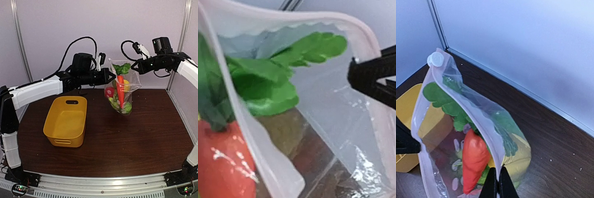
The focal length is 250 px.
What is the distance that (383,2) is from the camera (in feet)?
1.81

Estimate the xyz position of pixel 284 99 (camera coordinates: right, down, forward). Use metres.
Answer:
(-0.006, 0.000, 0.111)

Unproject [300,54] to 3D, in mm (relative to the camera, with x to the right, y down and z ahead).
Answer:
(1, -19, 108)

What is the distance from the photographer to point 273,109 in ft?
0.36

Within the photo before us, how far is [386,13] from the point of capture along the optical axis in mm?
554

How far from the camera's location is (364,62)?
5.63 inches

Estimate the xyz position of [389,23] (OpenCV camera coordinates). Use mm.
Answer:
(227, -182, 557)

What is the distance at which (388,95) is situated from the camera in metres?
0.15

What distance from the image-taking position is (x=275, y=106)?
109 mm

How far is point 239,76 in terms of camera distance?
103mm

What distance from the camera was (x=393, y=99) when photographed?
0.495 feet

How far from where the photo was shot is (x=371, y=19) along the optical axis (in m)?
0.58

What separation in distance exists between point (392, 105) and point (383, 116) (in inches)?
0.83
